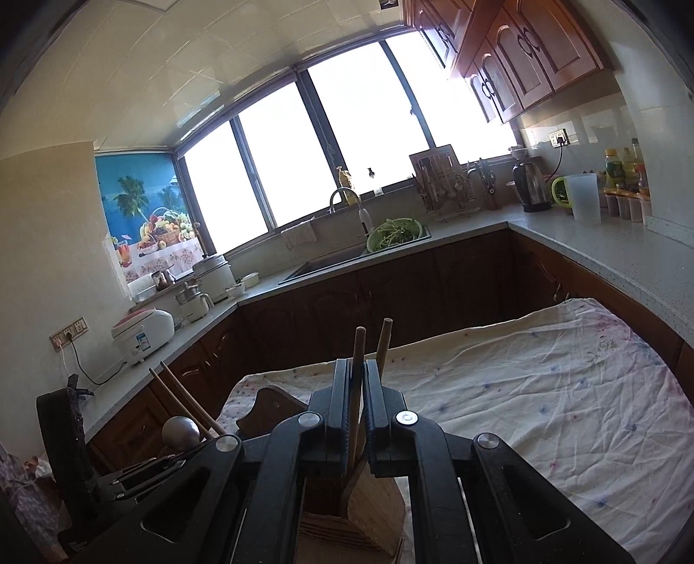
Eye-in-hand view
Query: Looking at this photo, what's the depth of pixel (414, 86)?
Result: ~54.1 in
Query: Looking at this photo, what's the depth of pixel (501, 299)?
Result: ~42.5 in
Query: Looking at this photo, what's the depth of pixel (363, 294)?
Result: ~48.2 in
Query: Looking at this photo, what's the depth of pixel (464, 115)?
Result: ~54.0 in
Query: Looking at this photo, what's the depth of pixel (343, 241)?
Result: ~66.2 in
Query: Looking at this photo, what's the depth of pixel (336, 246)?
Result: ~67.1 in
